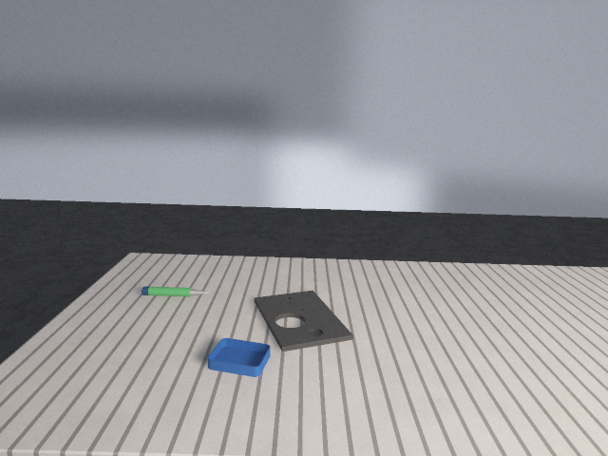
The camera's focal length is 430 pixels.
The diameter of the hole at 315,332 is 2.4 cm.
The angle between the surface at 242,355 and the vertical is 90 deg.
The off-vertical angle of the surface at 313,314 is 90 deg.
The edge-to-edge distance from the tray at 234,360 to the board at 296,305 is 2.0 cm.
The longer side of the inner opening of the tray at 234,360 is 7.3 cm.
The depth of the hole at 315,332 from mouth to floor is 0.5 cm.
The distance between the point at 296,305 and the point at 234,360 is 18.5 cm.
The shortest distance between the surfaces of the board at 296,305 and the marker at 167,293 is 8.5 cm.
